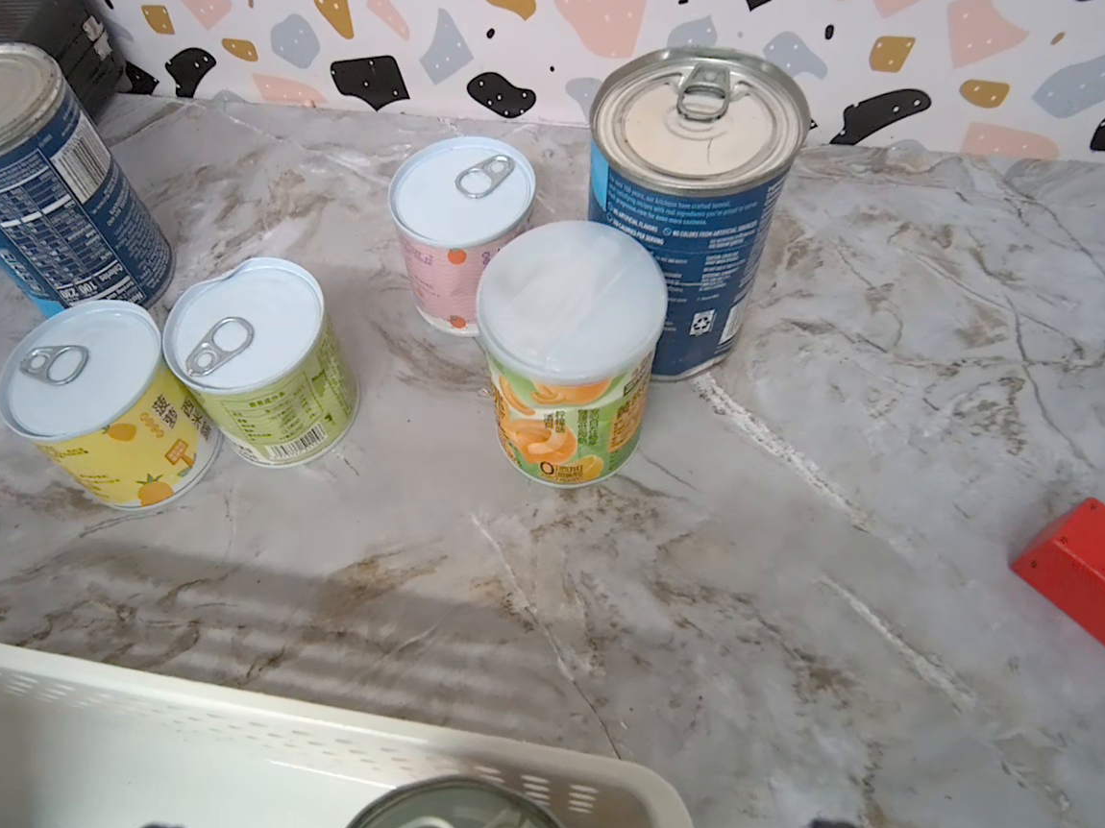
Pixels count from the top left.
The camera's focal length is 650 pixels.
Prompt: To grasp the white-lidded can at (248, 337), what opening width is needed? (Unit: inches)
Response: 2.5 in

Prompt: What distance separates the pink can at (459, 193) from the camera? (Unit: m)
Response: 0.329 m

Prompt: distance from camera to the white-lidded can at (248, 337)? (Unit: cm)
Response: 29.4 cm

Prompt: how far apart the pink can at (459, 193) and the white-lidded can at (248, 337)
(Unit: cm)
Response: 12.5 cm

